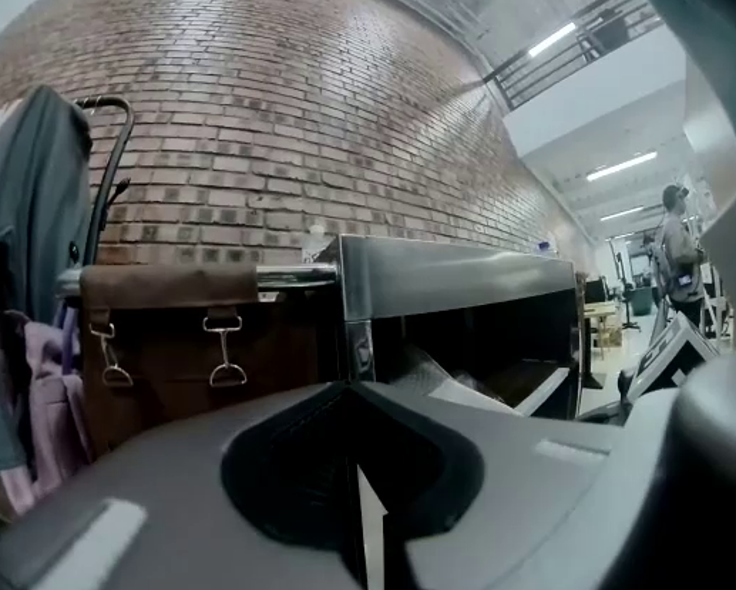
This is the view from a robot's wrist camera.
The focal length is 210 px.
> If you stretched a string from the dark bag at (198,345) straight to point (301,83), how long would it be?
About 110.9 cm.
> Along the viewing direction, how far away is the dark bag at (198,345)?
14.3 cm or so.
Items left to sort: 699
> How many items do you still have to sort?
699 items
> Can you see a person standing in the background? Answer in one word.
Yes
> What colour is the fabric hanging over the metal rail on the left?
Brown
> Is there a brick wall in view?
Yes, there is
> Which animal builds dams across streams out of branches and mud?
The beaver
